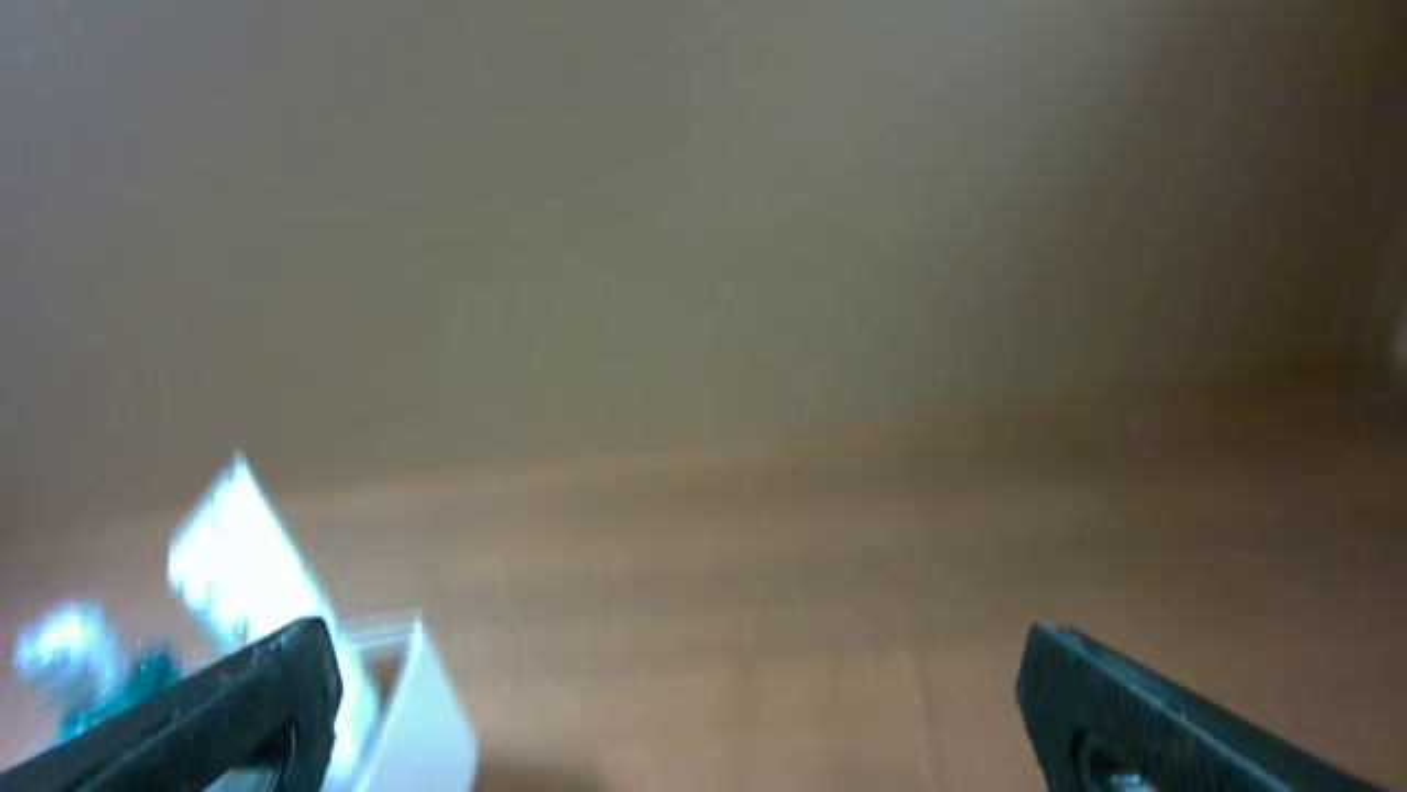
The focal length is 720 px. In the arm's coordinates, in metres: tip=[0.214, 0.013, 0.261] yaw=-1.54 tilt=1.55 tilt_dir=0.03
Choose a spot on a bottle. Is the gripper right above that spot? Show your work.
Bottle: pixel (95, 683)
Where the gripper would land: below the image
Gap right in the image ~ -0.284 m
Gap up in the image ~ 0.148 m
Image right, in the arm's axes = (cos(yaw), sin(yaw)) = (cos(-1.54), sin(-1.54)) = (0.031, -1.000)
Image up, in the arm's axes = (-sin(yaw), cos(yaw)) = (1.000, 0.031)
Move = gap right * image right + gap up * image up = -0.284 * (0.031, -1.000) + 0.148 * (1.000, 0.031) = (0.139, 0.289) m
Target = tip + move = (0.214, 0.013) + (0.139, 0.289) = (0.353, 0.302) m
Distance to move = sqrt(0.139**2 + 0.289**2) = 0.321 m
Lined up (within 0.02 m)? 0.321 >= 0.02, so no
